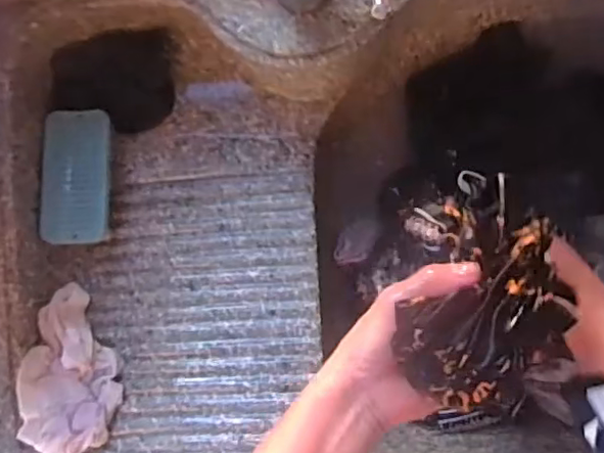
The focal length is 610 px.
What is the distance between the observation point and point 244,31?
55.6 cm

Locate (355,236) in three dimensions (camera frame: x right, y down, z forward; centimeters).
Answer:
(6.3, 1.3, 69.6)

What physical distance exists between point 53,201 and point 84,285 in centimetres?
9.2

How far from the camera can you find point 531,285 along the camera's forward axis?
381 mm

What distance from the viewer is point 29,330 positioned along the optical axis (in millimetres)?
610

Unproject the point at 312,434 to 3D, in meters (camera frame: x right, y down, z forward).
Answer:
(0.008, 0.131, 0.384)

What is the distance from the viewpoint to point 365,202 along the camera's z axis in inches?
27.53

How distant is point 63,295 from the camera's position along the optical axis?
621 millimetres

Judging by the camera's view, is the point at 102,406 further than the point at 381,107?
No

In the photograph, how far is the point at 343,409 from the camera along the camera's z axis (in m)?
0.39

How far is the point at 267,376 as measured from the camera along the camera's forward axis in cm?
59.8

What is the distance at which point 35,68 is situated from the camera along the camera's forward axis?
62.1cm

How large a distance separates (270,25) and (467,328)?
33.4 centimetres

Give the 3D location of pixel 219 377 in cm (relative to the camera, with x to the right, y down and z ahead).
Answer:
(-8.0, 15.0, 60.4)

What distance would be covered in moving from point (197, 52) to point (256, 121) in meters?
0.10

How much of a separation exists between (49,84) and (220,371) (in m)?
0.34

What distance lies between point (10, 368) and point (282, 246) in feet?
0.94

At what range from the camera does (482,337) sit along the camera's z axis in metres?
0.36

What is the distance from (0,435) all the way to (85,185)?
25.3 cm
